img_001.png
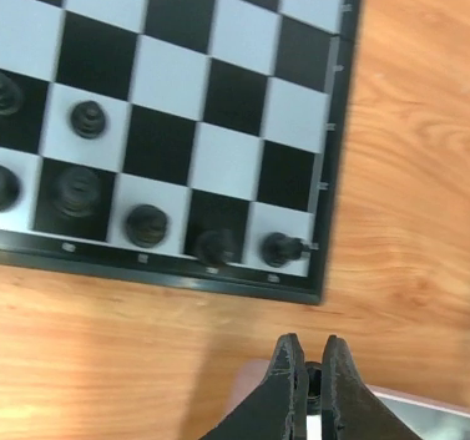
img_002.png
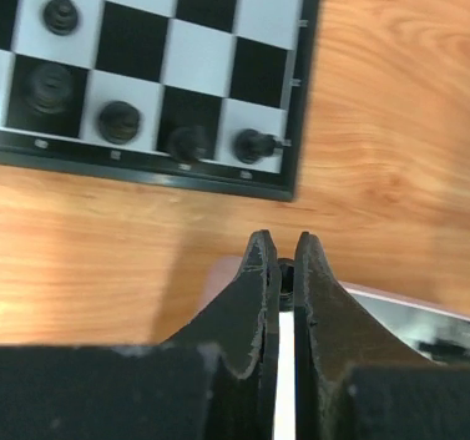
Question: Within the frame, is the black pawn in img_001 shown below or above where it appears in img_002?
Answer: Below

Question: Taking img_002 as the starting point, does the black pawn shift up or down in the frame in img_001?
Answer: Down

